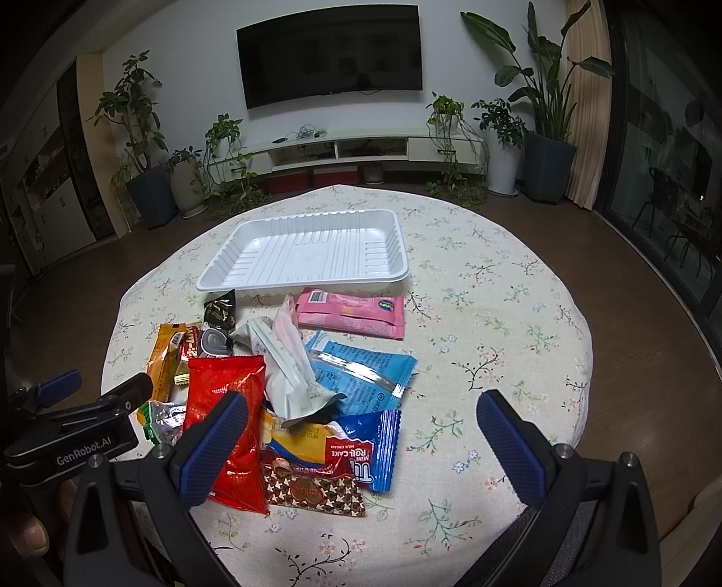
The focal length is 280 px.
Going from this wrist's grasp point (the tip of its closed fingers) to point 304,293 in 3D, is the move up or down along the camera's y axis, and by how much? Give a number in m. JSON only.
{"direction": "up", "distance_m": 0.060}

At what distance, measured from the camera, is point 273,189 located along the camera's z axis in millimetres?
1967

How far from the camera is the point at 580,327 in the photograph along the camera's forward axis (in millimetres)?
270

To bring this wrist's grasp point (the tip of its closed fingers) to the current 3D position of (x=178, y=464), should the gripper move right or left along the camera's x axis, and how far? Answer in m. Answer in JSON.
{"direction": "left", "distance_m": 0.054}

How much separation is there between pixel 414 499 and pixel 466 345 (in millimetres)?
159

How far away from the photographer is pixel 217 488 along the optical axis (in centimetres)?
15.3

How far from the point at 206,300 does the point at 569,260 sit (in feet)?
5.38

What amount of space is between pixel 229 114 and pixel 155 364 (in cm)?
231.3

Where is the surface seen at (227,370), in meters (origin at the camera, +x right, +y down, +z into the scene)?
(-0.104, 0.044, 0.193)

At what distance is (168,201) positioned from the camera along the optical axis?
1836 millimetres

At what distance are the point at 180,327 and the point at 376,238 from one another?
311 millimetres

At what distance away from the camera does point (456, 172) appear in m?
1.66

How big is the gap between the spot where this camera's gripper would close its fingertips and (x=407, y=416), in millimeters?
106

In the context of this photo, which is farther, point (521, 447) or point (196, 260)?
point (196, 260)

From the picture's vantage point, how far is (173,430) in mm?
190

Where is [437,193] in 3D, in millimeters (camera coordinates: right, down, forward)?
(520, -840, 1746)

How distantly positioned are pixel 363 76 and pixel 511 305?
209.8 centimetres

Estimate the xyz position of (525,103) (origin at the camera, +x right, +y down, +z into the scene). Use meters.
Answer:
(1.300, -1.678, 1.431)

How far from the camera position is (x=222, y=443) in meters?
0.08

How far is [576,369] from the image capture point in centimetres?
22.5

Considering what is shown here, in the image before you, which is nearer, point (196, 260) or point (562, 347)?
point (562, 347)

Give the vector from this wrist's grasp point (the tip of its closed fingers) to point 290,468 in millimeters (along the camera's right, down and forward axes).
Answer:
(-50, 69, 34)

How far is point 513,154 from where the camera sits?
5.023ft

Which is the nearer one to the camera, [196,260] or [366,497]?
[366,497]

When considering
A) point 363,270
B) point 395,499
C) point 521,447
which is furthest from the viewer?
point 363,270

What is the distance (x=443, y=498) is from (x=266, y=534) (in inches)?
5.15

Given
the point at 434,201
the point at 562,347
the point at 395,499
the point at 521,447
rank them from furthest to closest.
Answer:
the point at 434,201 > the point at 562,347 > the point at 395,499 > the point at 521,447
